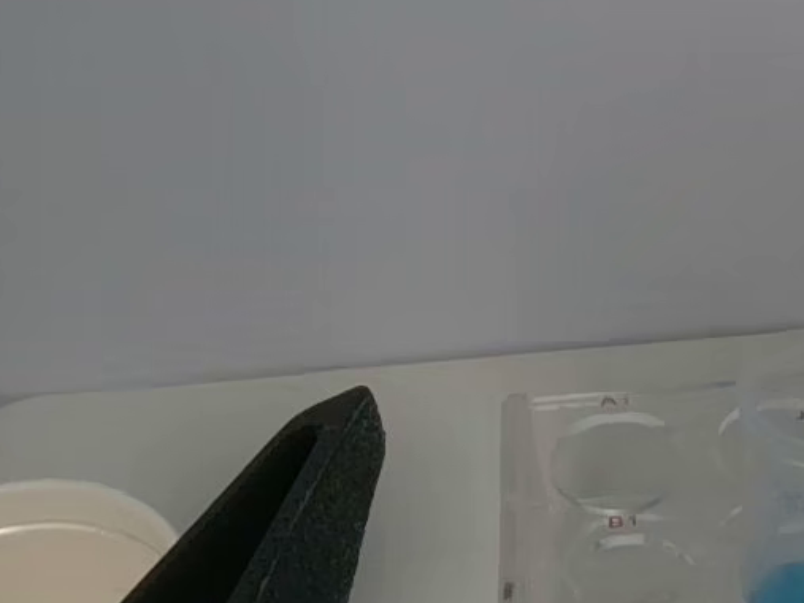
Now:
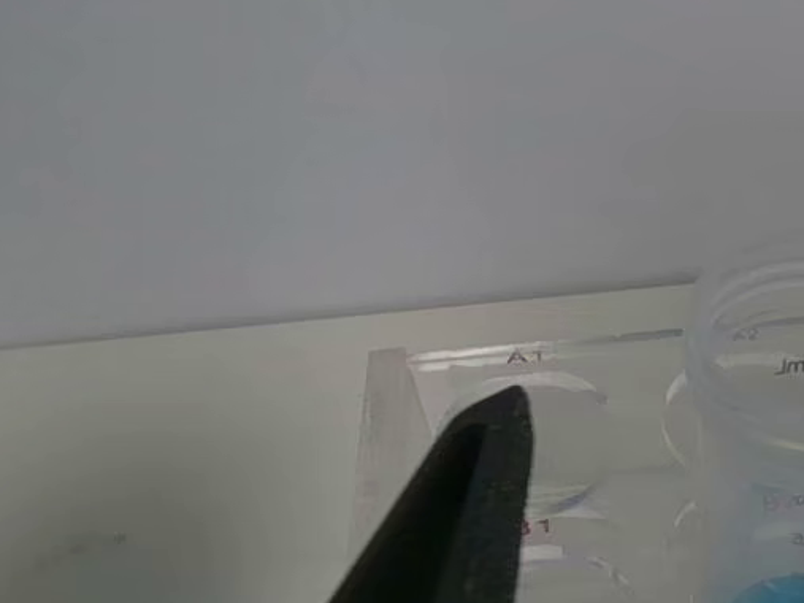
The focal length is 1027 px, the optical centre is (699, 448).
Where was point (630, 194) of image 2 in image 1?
[683, 266]
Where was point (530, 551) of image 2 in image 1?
[618, 539]
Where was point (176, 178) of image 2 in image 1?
[330, 253]
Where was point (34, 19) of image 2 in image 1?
[240, 138]
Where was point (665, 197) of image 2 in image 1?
[711, 268]
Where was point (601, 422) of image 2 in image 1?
[671, 450]
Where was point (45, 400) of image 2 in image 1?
[216, 424]
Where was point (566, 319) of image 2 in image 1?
[629, 364]
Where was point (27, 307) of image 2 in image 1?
[203, 350]
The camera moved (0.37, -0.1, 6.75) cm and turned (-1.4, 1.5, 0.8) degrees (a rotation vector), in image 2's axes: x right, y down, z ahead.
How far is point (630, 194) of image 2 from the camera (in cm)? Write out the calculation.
Match in image 1: (683, 266)
Lens distortion: small
With the camera's turn undone = (683, 266) rotated by (1.4, -1.5, -0.8) degrees = (653, 240)
Shift in y = 240 - 194 = 46 px
Pixels from centre = 240 - 448 = -208 px
Depth = (focal length * move down - pixels from centre * move ahead) / shift = (1027 * (-0.1) - (-208) * 6.75) / 46 = (-102.7 - (-1404)) / 46 = 1301.3 / 46 = 28.3 cm
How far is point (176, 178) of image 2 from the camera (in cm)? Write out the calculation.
Match in image 1: (330, 253)
Lens distortion: small
With the camera's turn undone = (330, 253) rotated by (1.4, -1.5, -0.8) degrees = (295, 230)
Shift in x = 295 - 176 = 119 px
Pixels from centre = 295 - 699 = -404 px
Depth = (focal length * move right - pixels from centre * move ahead) / shift = (1027 * 0.37 - (-404) * 6.75) / 119 = (379.99 - (-2727)) / 119 = 3106.99 / 119 = 26.1 cm
